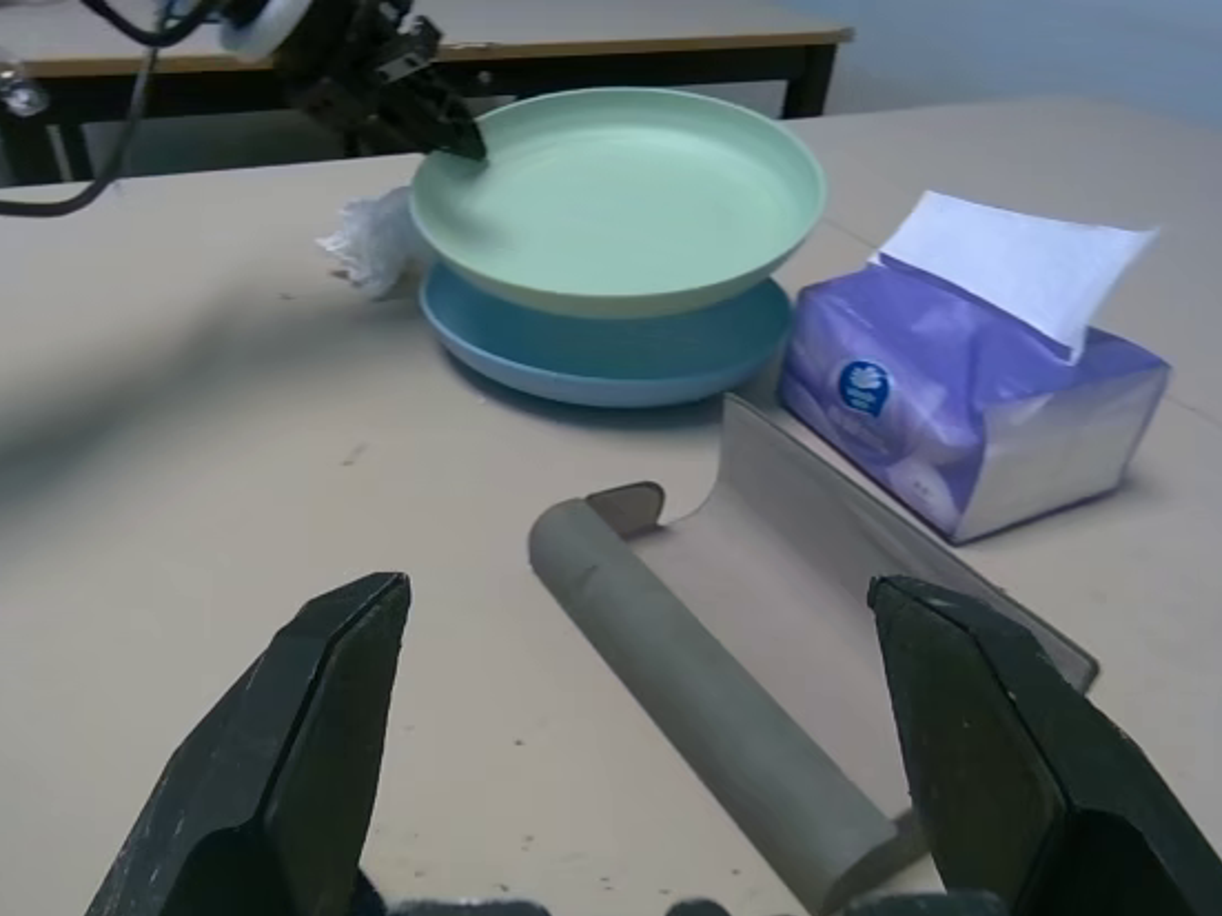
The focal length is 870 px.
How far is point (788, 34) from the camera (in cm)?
128.7
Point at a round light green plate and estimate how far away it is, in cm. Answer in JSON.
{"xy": [617, 200], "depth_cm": 44.7}
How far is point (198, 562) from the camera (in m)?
0.299
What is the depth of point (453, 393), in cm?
40.1
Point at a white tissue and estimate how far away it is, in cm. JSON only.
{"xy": [1047, 271], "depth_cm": 33.5}
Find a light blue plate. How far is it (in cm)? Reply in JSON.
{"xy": [673, 360], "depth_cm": 41.6}
